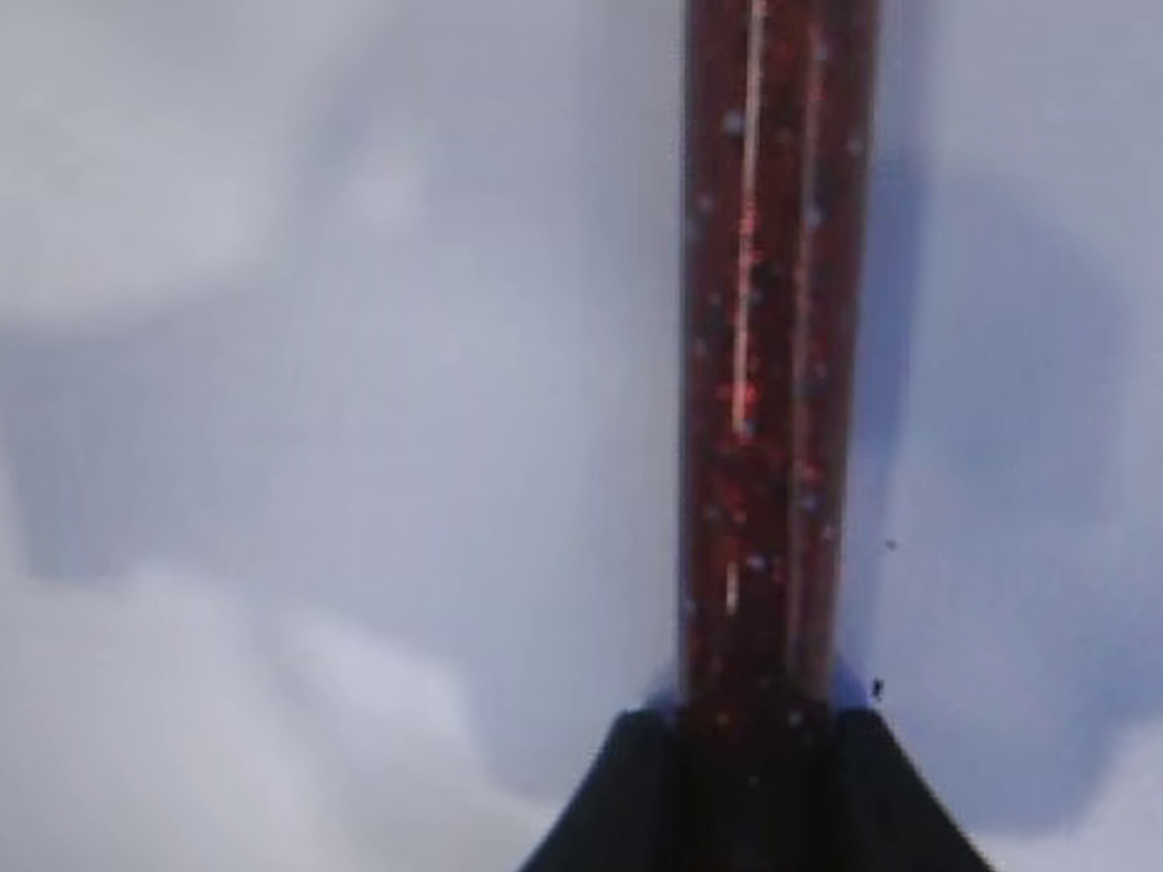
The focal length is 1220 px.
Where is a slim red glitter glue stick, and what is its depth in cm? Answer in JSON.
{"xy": [783, 13], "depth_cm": 8.3}
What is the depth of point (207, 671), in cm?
13.0
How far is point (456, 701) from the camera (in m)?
0.13
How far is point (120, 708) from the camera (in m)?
0.13
